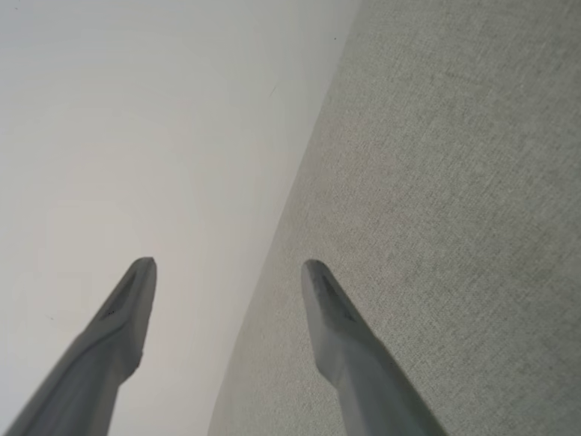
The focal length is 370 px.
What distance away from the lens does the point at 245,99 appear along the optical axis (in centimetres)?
50.4

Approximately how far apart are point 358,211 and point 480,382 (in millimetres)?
118

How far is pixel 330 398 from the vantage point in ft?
0.826

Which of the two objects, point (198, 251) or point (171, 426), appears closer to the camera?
point (198, 251)

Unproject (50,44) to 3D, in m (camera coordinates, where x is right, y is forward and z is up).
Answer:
(-0.310, 0.424, 0.227)

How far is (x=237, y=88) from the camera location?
495 mm

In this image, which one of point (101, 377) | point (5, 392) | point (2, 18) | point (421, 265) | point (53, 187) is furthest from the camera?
point (5, 392)

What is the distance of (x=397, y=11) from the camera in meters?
0.253

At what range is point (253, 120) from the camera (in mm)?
518

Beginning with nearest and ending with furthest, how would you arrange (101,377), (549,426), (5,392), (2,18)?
(101,377) → (549,426) → (2,18) → (5,392)

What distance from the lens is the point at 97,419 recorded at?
2.45 inches

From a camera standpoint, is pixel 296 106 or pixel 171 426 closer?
pixel 296 106

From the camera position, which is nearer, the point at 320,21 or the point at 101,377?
the point at 101,377

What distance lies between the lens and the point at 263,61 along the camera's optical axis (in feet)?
1.587

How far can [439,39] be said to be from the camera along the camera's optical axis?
0.207 m

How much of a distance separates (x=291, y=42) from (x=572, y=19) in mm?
387

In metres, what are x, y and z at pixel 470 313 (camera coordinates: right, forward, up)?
(0.070, 0.162, -0.038)

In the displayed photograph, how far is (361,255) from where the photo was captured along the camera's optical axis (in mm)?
238

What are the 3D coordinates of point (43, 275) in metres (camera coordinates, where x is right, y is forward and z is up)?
(-0.420, 0.572, -0.100)

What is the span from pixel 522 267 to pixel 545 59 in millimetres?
76

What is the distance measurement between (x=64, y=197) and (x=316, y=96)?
1.329 ft

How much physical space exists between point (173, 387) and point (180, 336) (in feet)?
0.465

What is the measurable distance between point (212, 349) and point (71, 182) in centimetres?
40.7
